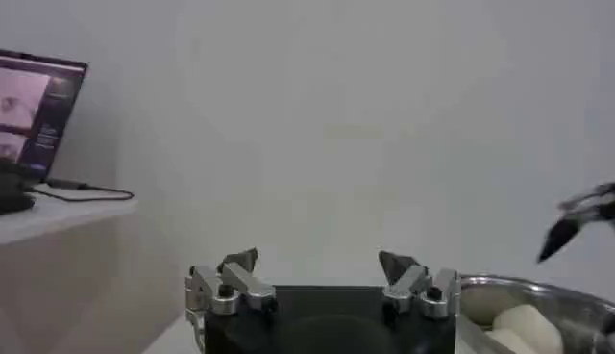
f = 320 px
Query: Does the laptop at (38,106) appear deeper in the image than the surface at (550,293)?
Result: yes
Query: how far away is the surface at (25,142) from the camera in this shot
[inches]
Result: Roughly 24.6 in from the viewpoint.
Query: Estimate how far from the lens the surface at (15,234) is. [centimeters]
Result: That's 39.5 cm.
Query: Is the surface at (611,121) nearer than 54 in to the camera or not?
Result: yes
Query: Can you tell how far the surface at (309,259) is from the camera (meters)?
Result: 0.680 m from the camera.
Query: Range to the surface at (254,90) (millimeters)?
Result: Approximately 678 mm.
